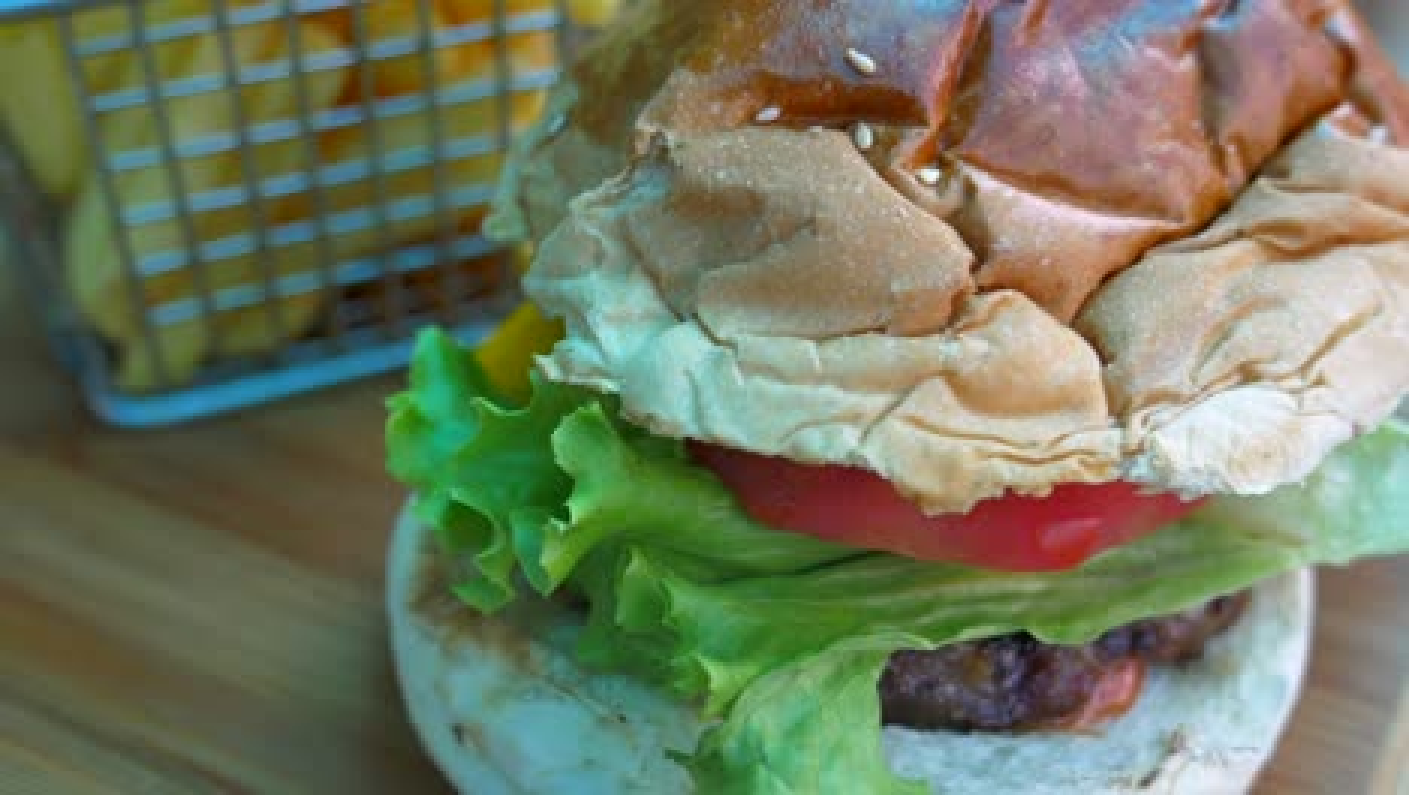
**Estimate the distance between the camera and the red tomato slice at (943, 534). Roughly is fine.**
Relative to the camera, the red tomato slice at (943, 534) sits at a depth of 13 inches.

**Need depth of the grilled beef patty at (1037, 673) from the camera. Roughly is fine.**
The grilled beef patty at (1037, 673) has a depth from the camera of 14 inches.

